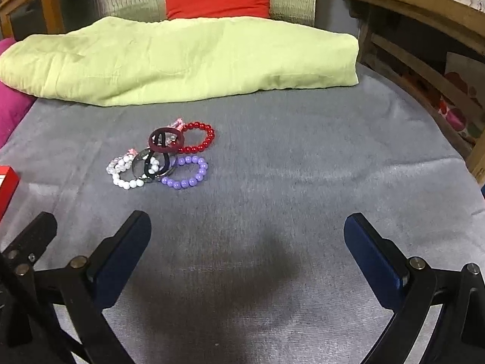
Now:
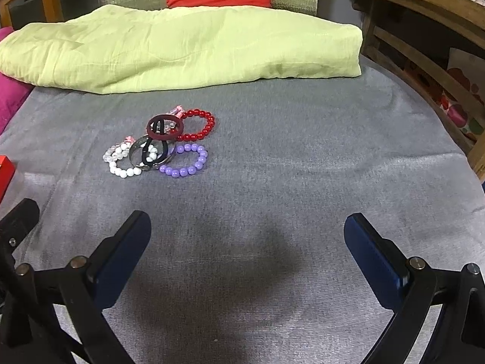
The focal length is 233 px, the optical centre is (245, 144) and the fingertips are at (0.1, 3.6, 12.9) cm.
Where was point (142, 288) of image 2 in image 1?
[146, 295]
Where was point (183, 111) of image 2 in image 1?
[183, 123]
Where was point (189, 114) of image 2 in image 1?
[190, 127]
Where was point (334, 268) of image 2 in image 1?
[331, 274]
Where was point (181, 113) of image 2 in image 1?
[182, 125]
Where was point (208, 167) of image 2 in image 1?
[209, 178]
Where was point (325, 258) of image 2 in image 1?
[323, 265]
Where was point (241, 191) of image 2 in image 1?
[240, 201]
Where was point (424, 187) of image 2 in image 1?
[422, 193]
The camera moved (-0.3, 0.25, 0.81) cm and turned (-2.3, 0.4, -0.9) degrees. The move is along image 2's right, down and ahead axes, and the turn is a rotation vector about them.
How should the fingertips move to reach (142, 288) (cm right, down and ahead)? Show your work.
Match in image 1: (146, 295)
Lens distortion: too large to triangulate
Estimated depth ≈ 16.1 cm
Right of the camera ≈ -9.0 cm
Down from the camera ≈ 12.6 cm
From the fingertips = (right, down, depth) − fingertips = (-9.0, 12.6, 16.1) − (0.1, 3.6, 12.9) = (-9.1, 9.0, 3.2) cm
Would the fingertips close on that exact spot? no
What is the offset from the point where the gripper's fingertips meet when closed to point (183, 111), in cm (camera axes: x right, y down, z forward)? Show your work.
Match in image 1: (183, 123)
Lens distortion: small
Without the rotation = (183, 123) rotated by (2.3, -0.4, 0.9) degrees = (181, 112)
Shift in x = 181 − 183 = -2 px, too small to triangulate
Estimated depth ≈ 32.1 cm
Right of the camera ≈ -8.9 cm
Down from the camera ≈ -4.7 cm
From the fingertips = (right, down, depth) − fingertips = (-8.9, -4.7, 32.1) − (0.1, 3.6, 12.9) = (-9.0, -8.3, 19.2) cm
Would the fingertips close on that exact spot? no
